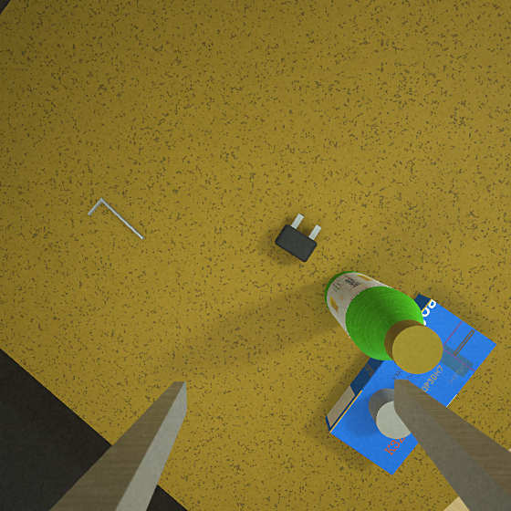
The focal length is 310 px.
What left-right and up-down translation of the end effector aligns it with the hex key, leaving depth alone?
Go 17 centimetres left and 9 centimetres up.
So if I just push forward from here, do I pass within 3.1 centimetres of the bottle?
Nope
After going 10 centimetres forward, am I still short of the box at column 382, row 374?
Yep
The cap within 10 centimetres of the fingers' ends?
Nope
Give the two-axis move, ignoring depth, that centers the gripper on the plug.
Translate 3 centimetres right and 6 centimetres up.
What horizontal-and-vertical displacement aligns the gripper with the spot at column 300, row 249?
3 centimetres right and 5 centimetres up, then it's aligned.
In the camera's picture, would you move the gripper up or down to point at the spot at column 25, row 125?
Move up in the image.
